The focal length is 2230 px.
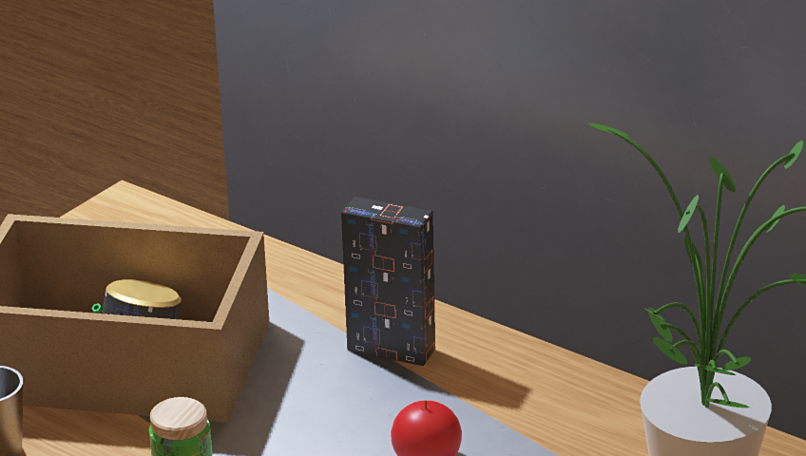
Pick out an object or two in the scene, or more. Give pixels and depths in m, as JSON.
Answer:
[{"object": "jar", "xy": [180, 428], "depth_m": 2.212}]

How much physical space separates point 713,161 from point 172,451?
0.606 meters

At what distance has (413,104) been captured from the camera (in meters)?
2.780

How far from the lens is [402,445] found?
2287 millimetres

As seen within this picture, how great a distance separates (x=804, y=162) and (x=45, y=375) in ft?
2.824

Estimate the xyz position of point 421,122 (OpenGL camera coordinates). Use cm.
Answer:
(2.3, 13.2, -278.5)

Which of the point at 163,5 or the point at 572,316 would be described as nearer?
the point at 572,316

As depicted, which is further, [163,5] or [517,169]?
[163,5]

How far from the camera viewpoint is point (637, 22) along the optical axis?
2.512m

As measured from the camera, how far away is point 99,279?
100.92 inches

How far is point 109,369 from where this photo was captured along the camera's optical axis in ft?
7.838

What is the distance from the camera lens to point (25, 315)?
2372mm

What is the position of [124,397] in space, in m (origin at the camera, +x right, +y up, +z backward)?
(-0.301, -0.183, -2.406)

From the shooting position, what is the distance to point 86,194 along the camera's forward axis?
15.010ft

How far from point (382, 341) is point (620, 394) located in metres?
0.271

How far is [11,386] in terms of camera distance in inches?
92.50

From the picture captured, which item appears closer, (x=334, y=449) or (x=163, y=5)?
(x=334, y=449)

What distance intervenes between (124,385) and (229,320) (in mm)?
136
